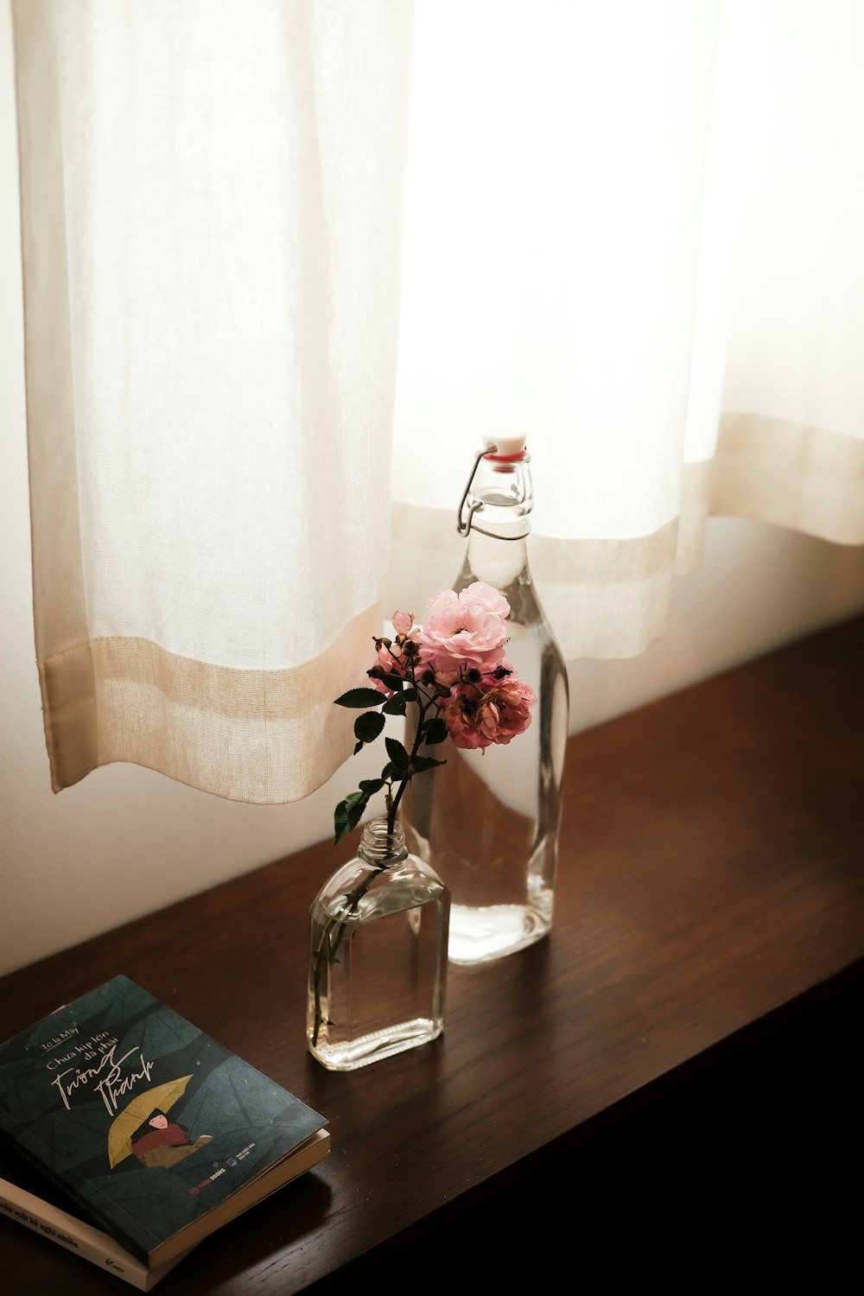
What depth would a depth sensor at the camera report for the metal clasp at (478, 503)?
41.5 inches
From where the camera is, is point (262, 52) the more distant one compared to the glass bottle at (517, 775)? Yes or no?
no
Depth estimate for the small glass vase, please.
41.4 inches
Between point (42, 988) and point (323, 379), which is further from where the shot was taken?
point (42, 988)
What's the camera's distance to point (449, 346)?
43.1 inches
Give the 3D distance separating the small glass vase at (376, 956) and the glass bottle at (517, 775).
5.5 inches
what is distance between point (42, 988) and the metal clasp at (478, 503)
14.8 inches
